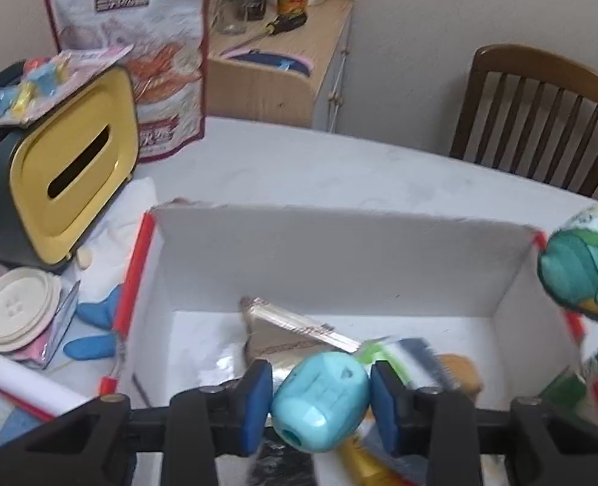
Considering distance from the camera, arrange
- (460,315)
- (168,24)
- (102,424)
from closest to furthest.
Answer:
(102,424) < (460,315) < (168,24)

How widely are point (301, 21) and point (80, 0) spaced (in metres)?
0.491

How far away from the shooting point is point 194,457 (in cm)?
7.1

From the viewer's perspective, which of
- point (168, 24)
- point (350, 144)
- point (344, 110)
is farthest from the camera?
point (344, 110)

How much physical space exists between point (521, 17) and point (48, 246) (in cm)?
107.6

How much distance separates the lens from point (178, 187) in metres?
0.465

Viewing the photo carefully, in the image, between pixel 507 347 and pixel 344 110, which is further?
pixel 344 110

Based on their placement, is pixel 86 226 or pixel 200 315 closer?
pixel 200 315

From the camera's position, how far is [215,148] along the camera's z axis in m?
0.517

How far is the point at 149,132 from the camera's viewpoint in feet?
1.532

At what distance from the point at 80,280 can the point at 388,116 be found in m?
0.989

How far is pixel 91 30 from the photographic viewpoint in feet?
1.244

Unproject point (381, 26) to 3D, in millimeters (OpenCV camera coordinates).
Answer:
(194, -531, 1004)

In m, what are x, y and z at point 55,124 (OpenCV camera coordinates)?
(-0.192, -0.095, 0.311)

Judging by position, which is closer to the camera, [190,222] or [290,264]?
[190,222]

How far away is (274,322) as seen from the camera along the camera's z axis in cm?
29.2

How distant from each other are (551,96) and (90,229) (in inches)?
41.11

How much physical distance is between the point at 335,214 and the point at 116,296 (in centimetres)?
18.9

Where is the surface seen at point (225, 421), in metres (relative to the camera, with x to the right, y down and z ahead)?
(-0.018, 0.042, 0.101)

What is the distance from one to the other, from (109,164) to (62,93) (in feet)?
0.386

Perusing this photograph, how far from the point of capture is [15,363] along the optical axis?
0.282m

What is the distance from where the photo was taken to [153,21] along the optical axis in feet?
1.281

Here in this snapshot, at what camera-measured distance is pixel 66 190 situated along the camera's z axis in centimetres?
34.5
